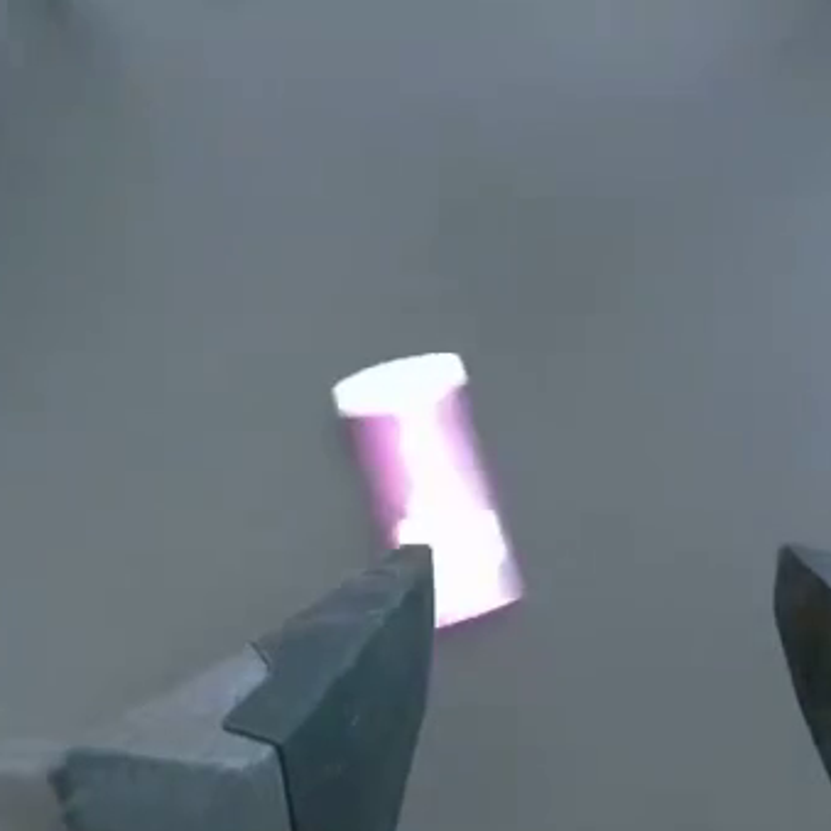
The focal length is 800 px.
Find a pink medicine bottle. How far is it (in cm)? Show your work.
Position in the image: (427, 486)
Opposite edges: (377, 507), (484, 472)
Span in pixels = sqrt((484 - 377)^2 + (507 - 472)^2) = 113 px
True span: about 3.0 cm
Distance from the camera = focal length * true span / span in pixels = 800 * 3.0 / 113 = 21.2 cm
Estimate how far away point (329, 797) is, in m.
0.070
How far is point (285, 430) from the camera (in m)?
0.203
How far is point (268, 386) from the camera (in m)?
0.205
